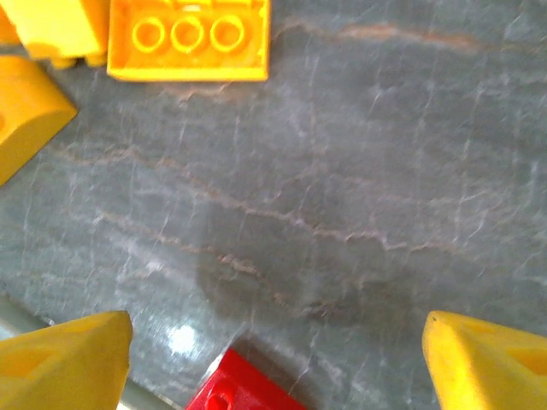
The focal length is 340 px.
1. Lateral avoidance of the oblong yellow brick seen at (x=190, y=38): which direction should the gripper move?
right
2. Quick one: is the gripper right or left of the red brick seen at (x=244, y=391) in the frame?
right
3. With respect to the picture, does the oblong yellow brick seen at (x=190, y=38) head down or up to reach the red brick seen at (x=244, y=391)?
down
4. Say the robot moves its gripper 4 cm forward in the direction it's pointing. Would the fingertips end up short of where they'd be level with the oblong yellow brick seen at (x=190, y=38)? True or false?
true
